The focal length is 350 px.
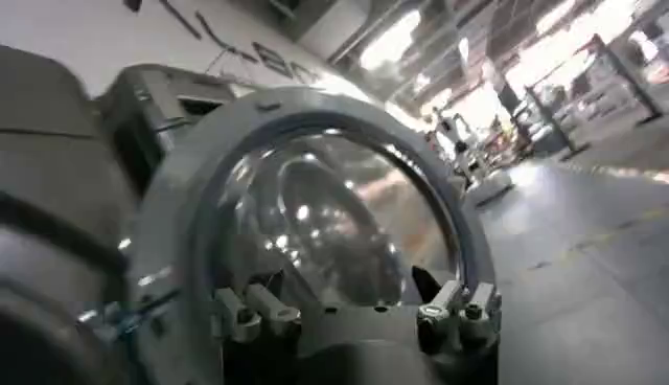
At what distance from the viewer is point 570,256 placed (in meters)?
1.562

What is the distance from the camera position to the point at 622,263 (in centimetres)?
125.4

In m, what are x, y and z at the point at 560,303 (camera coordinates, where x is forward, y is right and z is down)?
(1.238, 0.815, 0.386)

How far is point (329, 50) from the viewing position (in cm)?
598.5

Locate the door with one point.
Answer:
(335, 216)

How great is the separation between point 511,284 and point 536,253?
313 millimetres

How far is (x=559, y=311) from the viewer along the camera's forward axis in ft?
3.917

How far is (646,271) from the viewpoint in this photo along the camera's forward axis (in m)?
1.124

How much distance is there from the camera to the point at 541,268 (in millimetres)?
1639

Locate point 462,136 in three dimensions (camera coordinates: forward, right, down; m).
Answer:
(4.972, 1.833, -0.872)

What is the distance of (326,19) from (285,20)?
1.978 ft

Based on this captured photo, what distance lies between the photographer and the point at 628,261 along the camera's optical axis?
1.246 meters

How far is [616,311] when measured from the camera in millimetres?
1024
